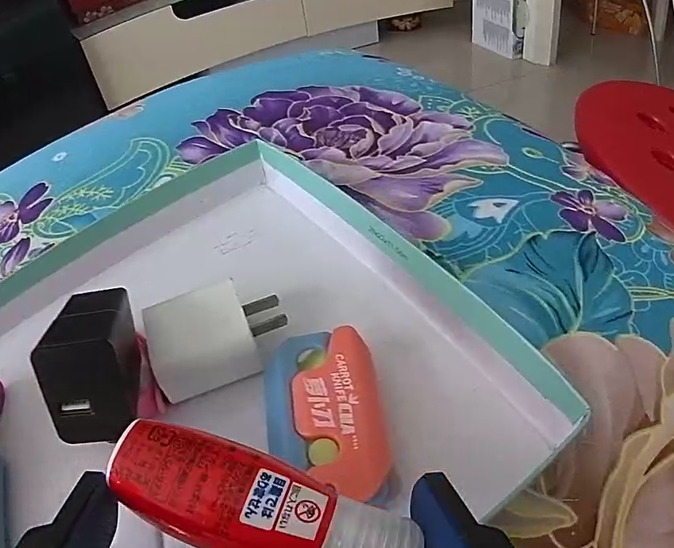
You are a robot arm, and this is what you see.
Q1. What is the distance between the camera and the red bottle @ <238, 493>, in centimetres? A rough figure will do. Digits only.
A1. 9

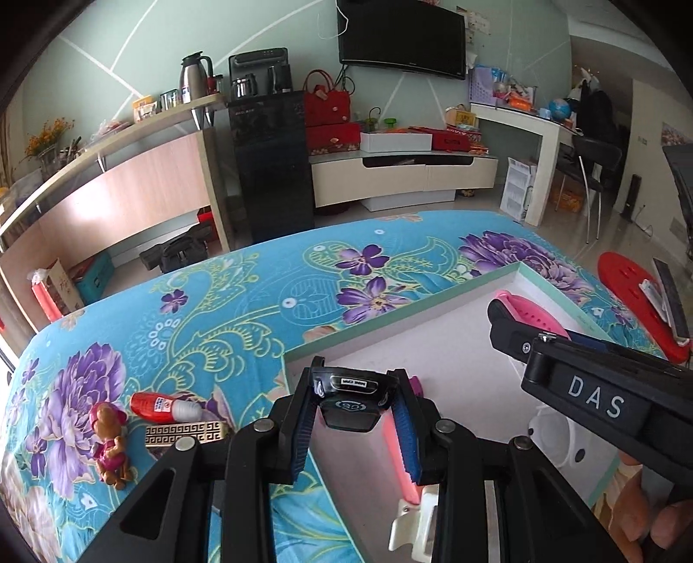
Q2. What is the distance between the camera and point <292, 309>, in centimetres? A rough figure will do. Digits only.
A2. 27

